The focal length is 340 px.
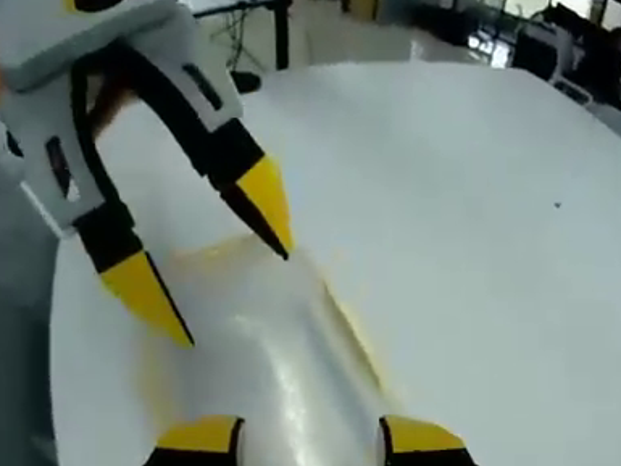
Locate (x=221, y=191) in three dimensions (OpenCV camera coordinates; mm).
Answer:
(-41, -20, 153)

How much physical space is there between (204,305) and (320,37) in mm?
3987

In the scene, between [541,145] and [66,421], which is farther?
[541,145]

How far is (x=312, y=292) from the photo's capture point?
276 mm

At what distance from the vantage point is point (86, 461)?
165mm

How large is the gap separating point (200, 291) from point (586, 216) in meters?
0.492

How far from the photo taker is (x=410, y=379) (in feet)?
0.737

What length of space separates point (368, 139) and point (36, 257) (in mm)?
430

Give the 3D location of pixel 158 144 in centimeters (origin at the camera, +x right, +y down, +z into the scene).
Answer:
(-20.9, -12.6, 43.1)

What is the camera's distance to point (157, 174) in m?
0.381

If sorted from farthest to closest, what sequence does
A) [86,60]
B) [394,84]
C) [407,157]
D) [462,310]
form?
[394,84] → [407,157] → [462,310] → [86,60]

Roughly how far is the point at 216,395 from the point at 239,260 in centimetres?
12.2

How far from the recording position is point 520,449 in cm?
18.0

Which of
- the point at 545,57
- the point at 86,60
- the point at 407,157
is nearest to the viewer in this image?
the point at 86,60

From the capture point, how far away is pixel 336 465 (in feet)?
0.603

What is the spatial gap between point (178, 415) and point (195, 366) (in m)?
0.040

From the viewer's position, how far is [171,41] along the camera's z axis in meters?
0.123

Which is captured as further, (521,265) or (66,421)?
(521,265)

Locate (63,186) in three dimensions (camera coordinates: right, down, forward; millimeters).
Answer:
(-94, -20, 105)

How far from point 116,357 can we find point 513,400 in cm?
31.5

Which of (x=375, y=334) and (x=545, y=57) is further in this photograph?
(x=545, y=57)

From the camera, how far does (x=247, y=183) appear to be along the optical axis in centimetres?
15.0

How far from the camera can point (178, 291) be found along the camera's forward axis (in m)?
0.272
